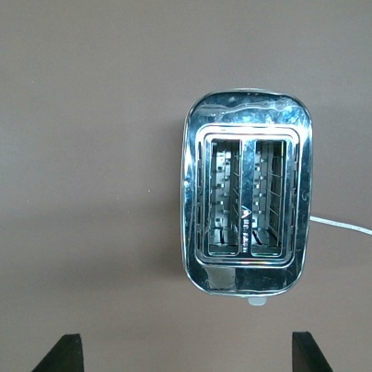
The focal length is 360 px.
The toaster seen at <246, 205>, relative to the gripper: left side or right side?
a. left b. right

b.

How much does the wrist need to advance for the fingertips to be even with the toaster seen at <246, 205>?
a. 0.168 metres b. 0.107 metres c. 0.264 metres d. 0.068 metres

c.

